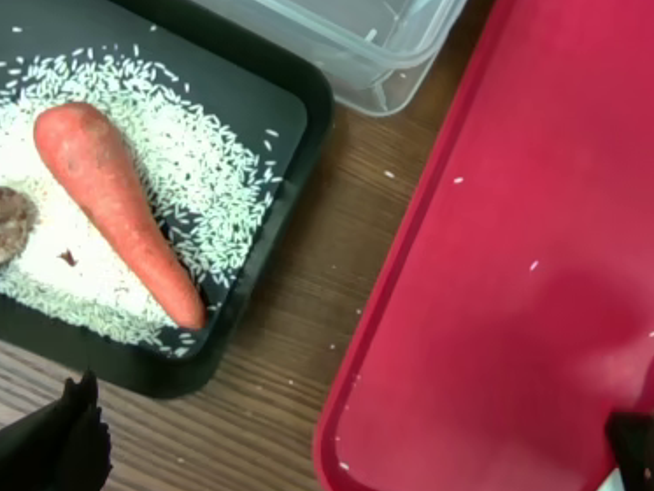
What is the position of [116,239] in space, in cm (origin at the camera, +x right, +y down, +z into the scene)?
(-10.6, -0.3, 29.9)

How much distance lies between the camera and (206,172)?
32.4cm

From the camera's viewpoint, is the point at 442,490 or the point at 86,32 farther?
the point at 442,490

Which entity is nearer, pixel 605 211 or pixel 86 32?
pixel 86 32

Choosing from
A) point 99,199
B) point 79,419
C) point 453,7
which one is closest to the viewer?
point 79,419

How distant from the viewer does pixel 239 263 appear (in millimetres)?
330

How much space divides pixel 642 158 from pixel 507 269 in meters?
0.119

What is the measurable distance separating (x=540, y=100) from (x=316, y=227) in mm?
161

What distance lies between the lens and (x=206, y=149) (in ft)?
1.060

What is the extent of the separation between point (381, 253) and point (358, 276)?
19 mm

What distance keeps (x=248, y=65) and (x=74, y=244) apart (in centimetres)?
13.4

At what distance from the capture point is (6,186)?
31.0 centimetres

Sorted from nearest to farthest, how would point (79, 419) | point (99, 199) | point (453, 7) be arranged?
point (79, 419), point (453, 7), point (99, 199)

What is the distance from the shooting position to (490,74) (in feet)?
1.113

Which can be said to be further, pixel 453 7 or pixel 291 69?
pixel 291 69

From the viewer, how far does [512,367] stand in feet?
1.163

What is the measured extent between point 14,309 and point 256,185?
0.143m

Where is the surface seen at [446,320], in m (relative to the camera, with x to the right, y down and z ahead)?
(0.074, 0.046, 0.347)

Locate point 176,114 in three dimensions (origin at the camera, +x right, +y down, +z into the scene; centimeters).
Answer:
(-8.2, -7.2, 32.0)

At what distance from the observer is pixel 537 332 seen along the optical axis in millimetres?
355

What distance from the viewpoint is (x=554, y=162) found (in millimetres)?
348

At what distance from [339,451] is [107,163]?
0.208 metres

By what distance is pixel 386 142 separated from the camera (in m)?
0.337
